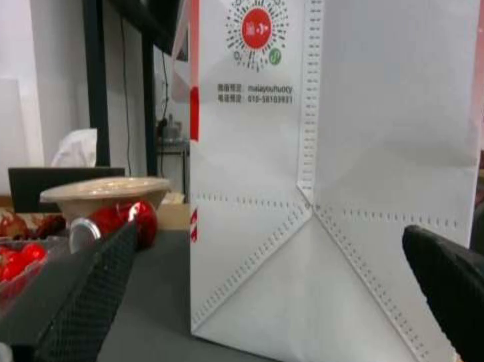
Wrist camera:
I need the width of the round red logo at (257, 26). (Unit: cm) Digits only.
2.2
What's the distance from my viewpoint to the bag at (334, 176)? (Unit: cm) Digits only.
22.4
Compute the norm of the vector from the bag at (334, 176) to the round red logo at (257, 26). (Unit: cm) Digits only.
9.7
